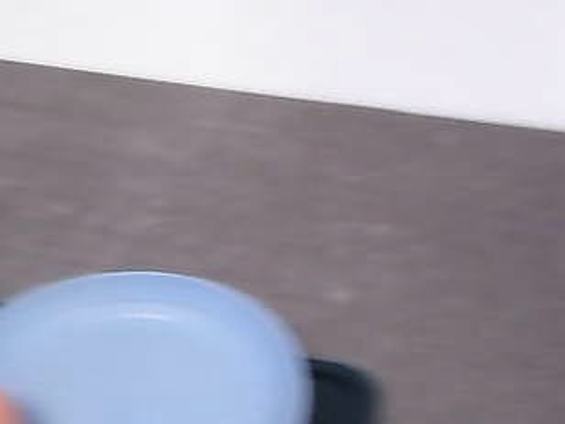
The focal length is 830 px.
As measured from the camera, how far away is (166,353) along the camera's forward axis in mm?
466

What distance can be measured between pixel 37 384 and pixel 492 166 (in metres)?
0.411

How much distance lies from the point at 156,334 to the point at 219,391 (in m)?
0.056

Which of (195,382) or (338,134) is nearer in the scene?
(195,382)

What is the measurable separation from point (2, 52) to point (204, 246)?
365mm

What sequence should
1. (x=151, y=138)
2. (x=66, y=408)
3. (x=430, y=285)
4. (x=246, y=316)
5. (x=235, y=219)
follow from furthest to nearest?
(x=151, y=138) > (x=235, y=219) > (x=430, y=285) > (x=246, y=316) > (x=66, y=408)

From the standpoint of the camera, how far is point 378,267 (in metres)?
0.565

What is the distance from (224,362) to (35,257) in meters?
0.171

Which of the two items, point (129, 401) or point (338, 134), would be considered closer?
point (129, 401)

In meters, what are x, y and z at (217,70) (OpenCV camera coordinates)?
(-0.060, -0.131, 0.776)

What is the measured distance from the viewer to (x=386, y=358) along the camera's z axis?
489mm

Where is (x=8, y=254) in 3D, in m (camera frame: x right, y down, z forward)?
(-0.184, 0.028, 0.554)

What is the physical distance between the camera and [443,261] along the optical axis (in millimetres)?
575

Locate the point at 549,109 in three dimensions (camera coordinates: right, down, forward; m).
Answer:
(0.233, -0.089, 0.737)

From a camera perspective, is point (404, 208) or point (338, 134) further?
point (338, 134)

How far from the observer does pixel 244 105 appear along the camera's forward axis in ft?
2.484

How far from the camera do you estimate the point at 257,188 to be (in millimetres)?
641

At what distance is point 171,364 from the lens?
460 mm

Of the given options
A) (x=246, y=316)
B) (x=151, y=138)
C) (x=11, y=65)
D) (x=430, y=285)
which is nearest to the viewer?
(x=246, y=316)

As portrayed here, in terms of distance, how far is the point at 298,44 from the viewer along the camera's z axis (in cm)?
74.9

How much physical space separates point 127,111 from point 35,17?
0.459 ft

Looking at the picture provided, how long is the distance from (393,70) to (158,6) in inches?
8.56

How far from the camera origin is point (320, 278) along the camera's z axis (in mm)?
551
